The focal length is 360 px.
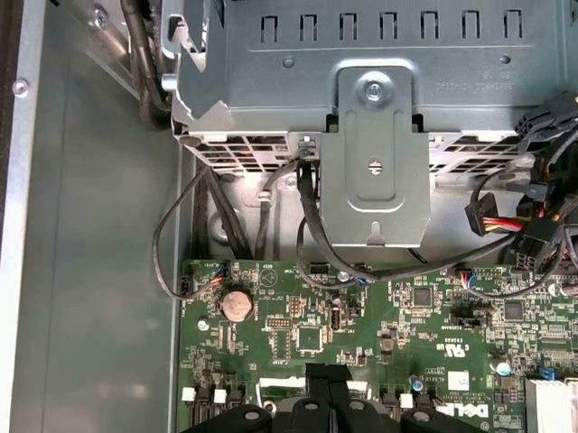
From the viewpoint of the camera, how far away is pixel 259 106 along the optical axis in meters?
0.169

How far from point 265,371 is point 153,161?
15.2 centimetres

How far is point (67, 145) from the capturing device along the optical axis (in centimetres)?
13.5

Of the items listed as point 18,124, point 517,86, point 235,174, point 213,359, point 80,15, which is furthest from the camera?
point 235,174

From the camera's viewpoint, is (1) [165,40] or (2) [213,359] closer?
(1) [165,40]

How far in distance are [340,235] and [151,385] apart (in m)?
0.145

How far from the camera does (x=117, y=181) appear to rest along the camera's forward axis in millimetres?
171

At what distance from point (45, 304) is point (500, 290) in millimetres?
249

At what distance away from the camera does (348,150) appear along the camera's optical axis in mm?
163

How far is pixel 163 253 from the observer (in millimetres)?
222

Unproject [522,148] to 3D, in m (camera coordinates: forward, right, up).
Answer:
(0.174, 0.115, 0.036)

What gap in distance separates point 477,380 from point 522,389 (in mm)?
28

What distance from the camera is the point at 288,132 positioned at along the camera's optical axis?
0.169 meters

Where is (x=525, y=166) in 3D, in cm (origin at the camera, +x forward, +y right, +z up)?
(21.3, 14.2, 3.3)

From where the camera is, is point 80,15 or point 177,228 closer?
point 80,15

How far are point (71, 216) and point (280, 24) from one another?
12.7cm

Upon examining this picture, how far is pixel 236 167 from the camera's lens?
9.49 inches

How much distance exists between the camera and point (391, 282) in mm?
237

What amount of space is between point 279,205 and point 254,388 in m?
0.126

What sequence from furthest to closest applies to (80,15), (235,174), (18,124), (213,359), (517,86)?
(235,174), (213,359), (517,86), (80,15), (18,124)

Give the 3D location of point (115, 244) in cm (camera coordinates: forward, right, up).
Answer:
(16.9, -8.3, -1.1)

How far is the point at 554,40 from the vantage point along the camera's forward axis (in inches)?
6.34

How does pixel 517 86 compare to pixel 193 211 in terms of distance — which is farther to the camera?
pixel 193 211
